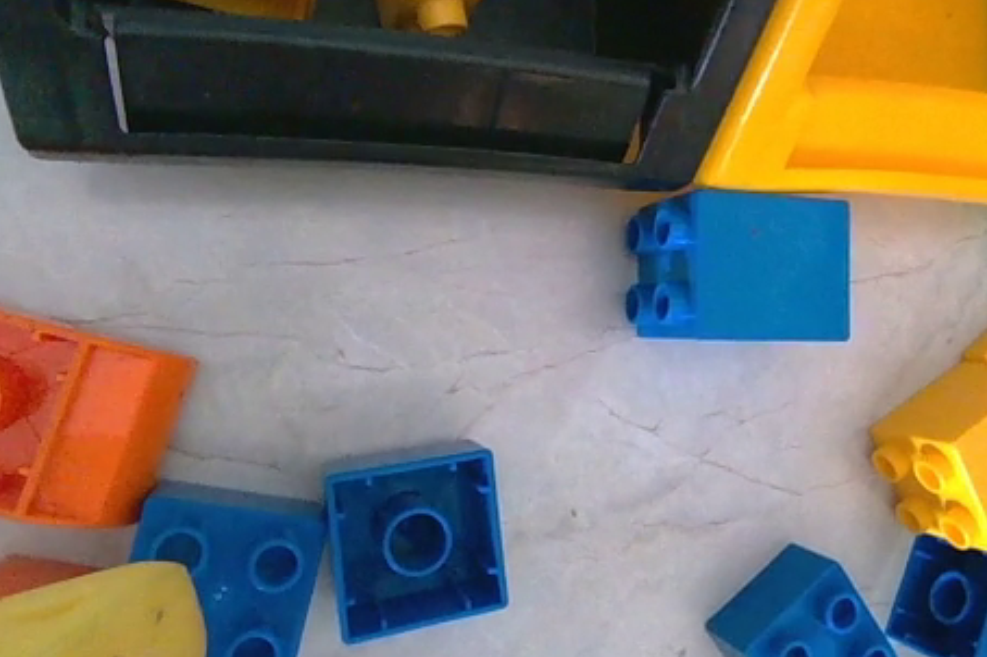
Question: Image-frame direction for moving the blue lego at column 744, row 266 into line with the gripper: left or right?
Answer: Left.

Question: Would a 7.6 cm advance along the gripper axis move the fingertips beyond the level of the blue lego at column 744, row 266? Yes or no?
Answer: No.

